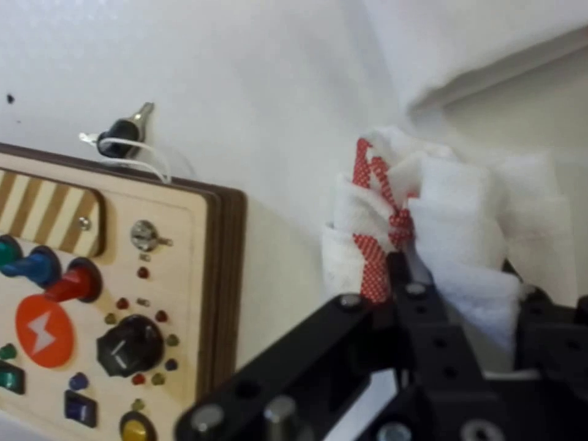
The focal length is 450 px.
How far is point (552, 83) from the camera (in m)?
0.162
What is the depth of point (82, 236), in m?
0.212
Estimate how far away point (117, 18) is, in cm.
22.8
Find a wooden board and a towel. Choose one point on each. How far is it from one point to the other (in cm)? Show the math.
Wooden board: pixel (196, 212), depth ~ 19.3 cm
Towel: pixel (468, 215), depth ~ 13.7 cm
Difference in the image plane ~ 10.3 cm
Depth difference = 19.3 - 13.7 = 5.6 cm
Straight-line distance = sqrt(difference in the image plane**2 + depth difference**2) = sqrt(10.3**2 + 5.6**2) = 11.7 cm
